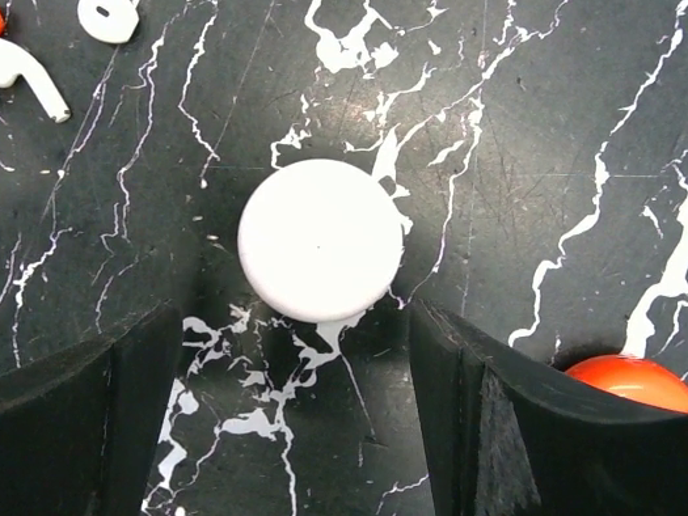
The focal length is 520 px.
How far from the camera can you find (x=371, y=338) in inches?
6.87

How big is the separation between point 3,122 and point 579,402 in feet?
0.594

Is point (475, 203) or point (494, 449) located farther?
point (475, 203)

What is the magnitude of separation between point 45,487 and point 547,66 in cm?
16.5

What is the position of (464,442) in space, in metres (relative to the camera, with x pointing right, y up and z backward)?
(0.023, -0.035, -0.099)

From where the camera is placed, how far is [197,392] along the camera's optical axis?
178 mm

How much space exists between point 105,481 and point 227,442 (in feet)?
0.307

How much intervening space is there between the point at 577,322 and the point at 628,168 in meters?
0.052

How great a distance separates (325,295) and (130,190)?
0.076 m

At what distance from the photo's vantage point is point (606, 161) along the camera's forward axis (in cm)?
16.4

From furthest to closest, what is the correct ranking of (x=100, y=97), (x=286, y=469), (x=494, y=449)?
1. (x=286, y=469)
2. (x=100, y=97)
3. (x=494, y=449)

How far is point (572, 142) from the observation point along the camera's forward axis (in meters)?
0.163

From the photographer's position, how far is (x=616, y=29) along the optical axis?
6.20 inches

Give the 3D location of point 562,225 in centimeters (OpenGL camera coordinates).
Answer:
(7.0, 1.0, -16.8)

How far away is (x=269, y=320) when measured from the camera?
17.3 centimetres

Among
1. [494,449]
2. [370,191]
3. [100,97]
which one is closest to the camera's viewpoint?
[494,449]

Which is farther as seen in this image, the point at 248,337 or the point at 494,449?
the point at 248,337

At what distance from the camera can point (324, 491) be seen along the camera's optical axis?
0.605 feet

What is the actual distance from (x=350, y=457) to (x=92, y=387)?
0.384ft

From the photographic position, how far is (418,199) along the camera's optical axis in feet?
0.546

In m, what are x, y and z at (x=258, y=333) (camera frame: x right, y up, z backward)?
(-0.029, -0.025, -0.174)

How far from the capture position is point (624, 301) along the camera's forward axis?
0.565ft

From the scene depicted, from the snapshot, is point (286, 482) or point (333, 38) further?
point (286, 482)
